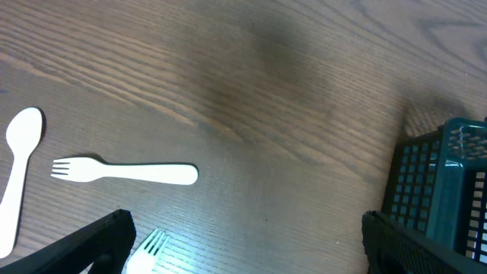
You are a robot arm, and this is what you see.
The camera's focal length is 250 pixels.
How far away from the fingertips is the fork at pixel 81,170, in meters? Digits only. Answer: 0.26
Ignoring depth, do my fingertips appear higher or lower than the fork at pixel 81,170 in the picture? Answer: lower
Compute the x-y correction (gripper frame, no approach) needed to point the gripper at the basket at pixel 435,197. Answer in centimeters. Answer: 19 right and 9 down
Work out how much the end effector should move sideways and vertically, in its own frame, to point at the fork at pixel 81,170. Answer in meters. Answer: 0.18 left and 0.08 down
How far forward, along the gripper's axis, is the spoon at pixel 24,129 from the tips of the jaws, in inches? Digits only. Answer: 7
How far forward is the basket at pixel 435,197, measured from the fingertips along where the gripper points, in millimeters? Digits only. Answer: 119
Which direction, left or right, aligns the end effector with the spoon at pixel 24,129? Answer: left
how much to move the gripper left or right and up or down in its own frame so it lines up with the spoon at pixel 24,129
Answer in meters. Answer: 0.25 left and 0.04 down
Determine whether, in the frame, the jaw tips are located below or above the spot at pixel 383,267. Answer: above
